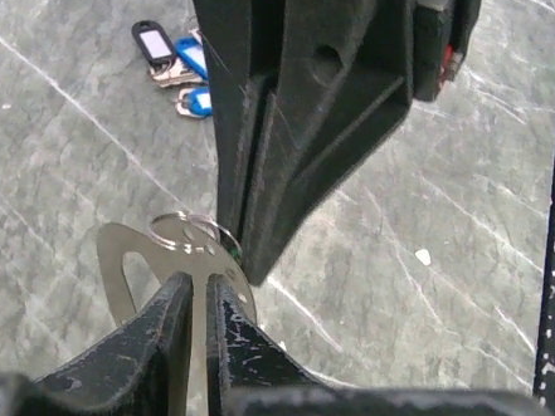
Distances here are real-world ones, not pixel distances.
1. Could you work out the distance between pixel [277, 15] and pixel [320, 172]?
about 0.059m
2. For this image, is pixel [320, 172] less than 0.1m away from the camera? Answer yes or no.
no
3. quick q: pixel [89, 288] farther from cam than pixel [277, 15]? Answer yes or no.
yes
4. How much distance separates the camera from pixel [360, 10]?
about 0.116m
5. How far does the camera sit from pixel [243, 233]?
about 0.167m
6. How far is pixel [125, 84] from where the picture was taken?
about 0.356m
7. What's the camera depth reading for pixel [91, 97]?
about 0.345m
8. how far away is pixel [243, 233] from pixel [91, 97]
about 0.225m
